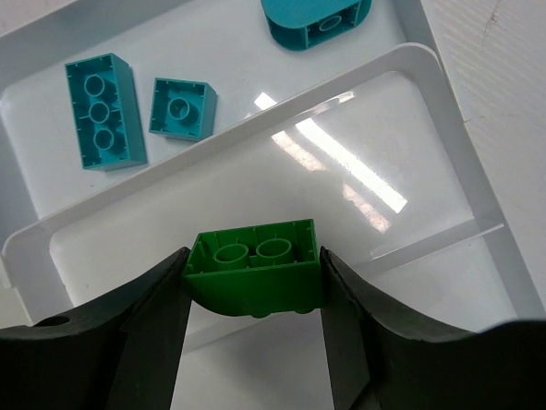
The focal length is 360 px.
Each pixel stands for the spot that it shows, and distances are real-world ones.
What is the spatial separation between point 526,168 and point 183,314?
20.4 cm

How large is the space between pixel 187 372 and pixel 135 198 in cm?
11.9

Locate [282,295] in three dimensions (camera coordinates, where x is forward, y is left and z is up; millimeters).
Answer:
(122, -3, -31)

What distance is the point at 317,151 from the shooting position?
0.718 feet

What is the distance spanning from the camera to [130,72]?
9.07 inches

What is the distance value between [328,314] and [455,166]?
0.434 feet

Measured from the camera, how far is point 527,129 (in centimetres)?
20.7

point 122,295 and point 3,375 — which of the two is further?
point 122,295

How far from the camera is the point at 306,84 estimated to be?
0.22m

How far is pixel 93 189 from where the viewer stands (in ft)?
0.79

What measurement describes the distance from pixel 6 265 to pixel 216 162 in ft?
0.45

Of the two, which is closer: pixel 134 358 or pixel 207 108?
pixel 134 358

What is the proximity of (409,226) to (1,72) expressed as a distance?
271 mm

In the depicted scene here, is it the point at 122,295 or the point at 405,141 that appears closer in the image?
the point at 122,295

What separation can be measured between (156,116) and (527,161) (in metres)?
0.22

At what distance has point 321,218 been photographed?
0.720 ft

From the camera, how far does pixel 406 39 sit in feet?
0.68

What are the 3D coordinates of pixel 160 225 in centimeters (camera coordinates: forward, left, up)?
(23.3, 7.3, -1.3)

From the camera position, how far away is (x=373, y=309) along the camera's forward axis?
0.08m

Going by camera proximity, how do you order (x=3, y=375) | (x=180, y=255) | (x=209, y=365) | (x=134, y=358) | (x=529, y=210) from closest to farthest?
1. (x=3, y=375)
2. (x=134, y=358)
3. (x=180, y=255)
4. (x=529, y=210)
5. (x=209, y=365)

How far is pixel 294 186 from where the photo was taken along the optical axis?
0.725ft

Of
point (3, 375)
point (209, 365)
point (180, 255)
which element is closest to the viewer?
point (3, 375)

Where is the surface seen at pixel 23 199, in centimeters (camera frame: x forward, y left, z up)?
(23.7, 16.5, 0.3)
